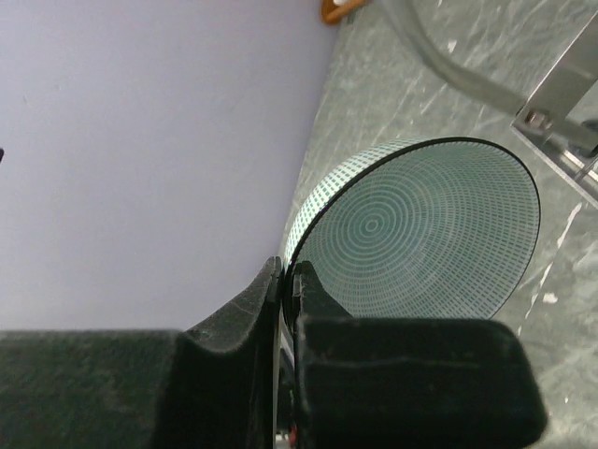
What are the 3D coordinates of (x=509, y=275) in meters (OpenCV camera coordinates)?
(0.092, 0.024, 0.165)

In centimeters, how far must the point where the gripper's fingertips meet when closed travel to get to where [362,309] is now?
5.1

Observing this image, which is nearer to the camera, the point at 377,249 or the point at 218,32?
the point at 377,249

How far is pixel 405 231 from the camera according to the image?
177mm

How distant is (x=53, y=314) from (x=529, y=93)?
0.791 meters

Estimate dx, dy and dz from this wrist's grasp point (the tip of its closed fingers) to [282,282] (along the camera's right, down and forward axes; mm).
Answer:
(-4, 2, -37)

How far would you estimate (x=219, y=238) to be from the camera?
0.722 meters

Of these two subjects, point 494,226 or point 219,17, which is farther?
point 219,17

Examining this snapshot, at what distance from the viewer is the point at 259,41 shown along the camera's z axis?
0.635 metres

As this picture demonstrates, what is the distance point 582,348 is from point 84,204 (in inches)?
27.20

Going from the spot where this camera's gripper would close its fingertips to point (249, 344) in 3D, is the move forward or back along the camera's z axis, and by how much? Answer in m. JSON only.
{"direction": "back", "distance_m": 0.102}

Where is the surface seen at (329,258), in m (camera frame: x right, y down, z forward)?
(0.011, 0.017, 0.169)

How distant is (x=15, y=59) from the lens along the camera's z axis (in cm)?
53.9

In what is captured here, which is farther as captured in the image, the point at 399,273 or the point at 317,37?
the point at 317,37

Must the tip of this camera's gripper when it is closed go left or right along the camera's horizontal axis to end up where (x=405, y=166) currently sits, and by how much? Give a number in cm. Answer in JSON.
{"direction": "right", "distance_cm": 4.5}

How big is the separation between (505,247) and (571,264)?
105mm

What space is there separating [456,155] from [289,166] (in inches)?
23.23

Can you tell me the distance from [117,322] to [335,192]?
2.394 feet

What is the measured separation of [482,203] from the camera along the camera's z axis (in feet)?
0.523

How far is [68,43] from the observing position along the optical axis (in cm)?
55.3

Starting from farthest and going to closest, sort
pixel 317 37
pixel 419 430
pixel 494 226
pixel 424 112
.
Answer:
1. pixel 317 37
2. pixel 424 112
3. pixel 494 226
4. pixel 419 430

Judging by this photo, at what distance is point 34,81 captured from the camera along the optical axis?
1.815 feet

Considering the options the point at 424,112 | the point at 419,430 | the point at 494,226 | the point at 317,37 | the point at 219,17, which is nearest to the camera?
the point at 419,430

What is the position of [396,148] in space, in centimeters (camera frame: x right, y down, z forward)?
(3.0, -2.5, 12.3)

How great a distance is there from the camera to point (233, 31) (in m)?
0.617

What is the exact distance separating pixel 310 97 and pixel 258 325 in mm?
666

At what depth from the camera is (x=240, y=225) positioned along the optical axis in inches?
28.64
